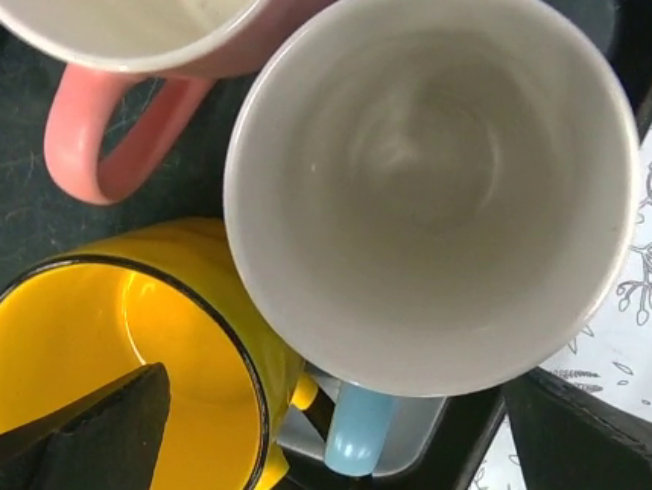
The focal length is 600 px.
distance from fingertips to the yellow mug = 11 centimeters
